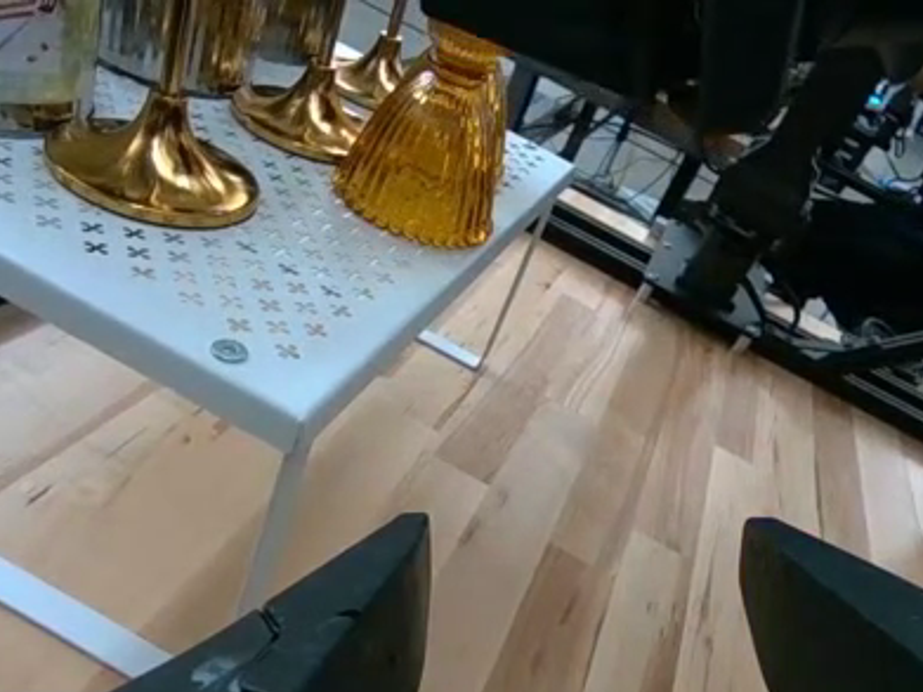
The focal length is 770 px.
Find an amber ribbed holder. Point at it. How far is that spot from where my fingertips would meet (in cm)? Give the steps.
Where the fingertips would meet: at (591, 566), depth ≈ 11.0 cm
Amber ribbed holder: at (416, 175), depth ≈ 30.2 cm
Forward = object depth - fingertip depth = 30.2 - 11.0 = 19.2 cm
Right of the fingertips ≈ -5.1 cm
Down from the fingertips ≈ -12.1 cm
Total distance = sqrt(forward^2 + right^2 + down^2) = sqrt(19.2^2 + (-5.1)^2 + (-12.1)^2) = 23.3 cm
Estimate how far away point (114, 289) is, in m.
0.212
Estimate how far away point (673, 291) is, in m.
0.760
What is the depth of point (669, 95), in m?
0.230
